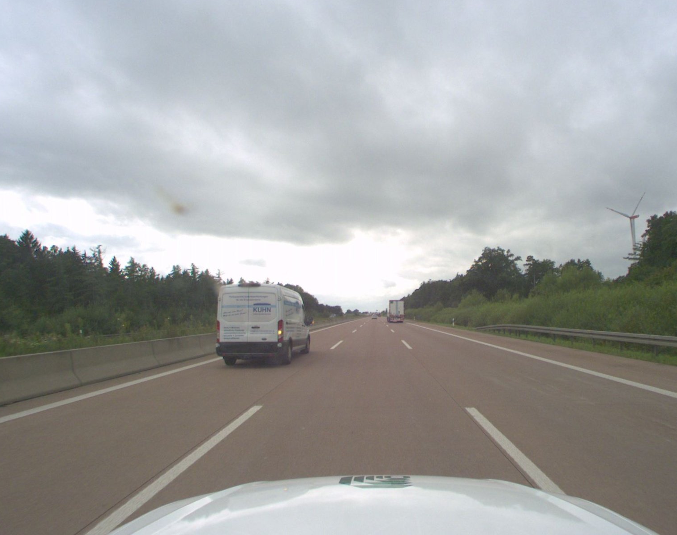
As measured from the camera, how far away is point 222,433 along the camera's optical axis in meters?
5.77

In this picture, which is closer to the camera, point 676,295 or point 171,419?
point 171,419

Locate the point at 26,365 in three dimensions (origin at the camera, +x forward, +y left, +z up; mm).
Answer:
(8713, 5991, -1903)

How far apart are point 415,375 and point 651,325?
14.1 m

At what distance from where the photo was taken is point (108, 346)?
37.6 ft

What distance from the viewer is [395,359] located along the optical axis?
47.2ft

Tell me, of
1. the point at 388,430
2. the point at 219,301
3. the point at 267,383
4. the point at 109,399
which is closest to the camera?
the point at 388,430

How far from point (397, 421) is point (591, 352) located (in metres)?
12.7

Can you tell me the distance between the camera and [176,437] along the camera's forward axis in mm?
5538

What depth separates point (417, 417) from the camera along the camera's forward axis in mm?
6207

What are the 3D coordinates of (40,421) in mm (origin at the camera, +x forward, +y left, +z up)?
(6644, 4435, -2297)

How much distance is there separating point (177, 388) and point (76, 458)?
4737 mm

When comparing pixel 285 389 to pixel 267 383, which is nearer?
pixel 285 389

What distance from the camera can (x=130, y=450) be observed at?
504 centimetres

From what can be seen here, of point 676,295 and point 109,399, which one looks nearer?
point 109,399

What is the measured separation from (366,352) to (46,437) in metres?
12.6

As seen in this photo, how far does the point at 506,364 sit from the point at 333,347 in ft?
31.2

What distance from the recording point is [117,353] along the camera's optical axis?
1166 cm

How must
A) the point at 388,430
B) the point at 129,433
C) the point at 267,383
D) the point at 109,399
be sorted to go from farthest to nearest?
1. the point at 267,383
2. the point at 109,399
3. the point at 129,433
4. the point at 388,430

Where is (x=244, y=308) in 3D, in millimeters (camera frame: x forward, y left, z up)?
(10458, 2185, -984)

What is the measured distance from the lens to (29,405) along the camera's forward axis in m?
7.76

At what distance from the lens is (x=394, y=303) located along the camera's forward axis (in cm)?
7315

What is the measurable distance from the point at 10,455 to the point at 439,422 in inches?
204
